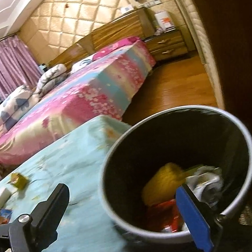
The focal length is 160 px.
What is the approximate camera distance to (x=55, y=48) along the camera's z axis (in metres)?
2.580

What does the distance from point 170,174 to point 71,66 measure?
9.097ft

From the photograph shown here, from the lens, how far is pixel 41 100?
1.474 metres

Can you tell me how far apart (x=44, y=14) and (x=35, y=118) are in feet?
8.377

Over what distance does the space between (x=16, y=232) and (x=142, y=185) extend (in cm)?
21.3

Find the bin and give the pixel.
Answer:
(245, 172)

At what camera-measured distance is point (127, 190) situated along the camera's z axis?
21.6 cm

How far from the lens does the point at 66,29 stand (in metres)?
2.299

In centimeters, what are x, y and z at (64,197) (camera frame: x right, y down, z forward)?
(-4.1, 4.6, 9.3)

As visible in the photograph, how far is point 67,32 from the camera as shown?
7.650ft

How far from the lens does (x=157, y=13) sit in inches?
70.05

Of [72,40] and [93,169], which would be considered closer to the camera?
[93,169]

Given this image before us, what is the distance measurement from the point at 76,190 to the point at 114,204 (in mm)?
101

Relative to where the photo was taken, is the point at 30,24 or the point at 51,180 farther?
the point at 30,24

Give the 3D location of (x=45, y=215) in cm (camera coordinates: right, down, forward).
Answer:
(-4.3, 4.7, 6.9)

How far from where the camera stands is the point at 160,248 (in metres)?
0.127

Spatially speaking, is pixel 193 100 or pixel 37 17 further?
pixel 37 17

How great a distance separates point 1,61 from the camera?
2148 mm
